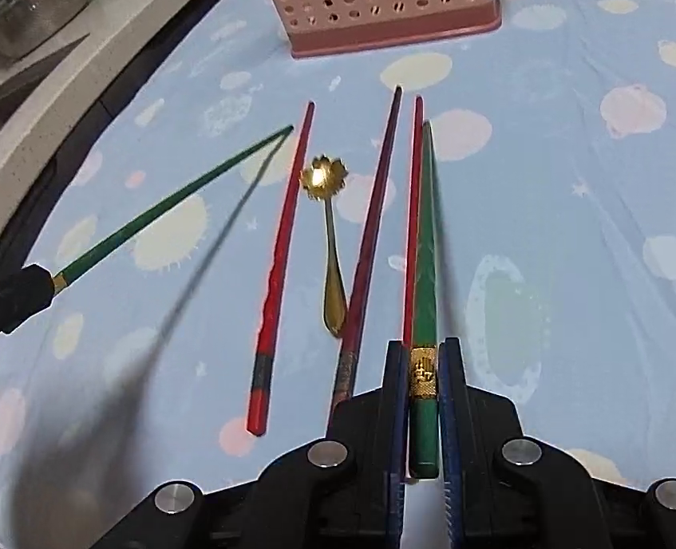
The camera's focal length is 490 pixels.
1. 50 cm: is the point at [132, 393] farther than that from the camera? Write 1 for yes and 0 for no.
0
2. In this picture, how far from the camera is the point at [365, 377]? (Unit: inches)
8.4 in
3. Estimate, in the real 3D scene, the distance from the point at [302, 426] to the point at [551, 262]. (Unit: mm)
133 mm
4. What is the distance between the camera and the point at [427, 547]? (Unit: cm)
16.1 cm
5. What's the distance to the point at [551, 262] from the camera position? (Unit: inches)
8.2 in
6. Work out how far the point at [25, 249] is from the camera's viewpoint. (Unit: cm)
42.3 cm
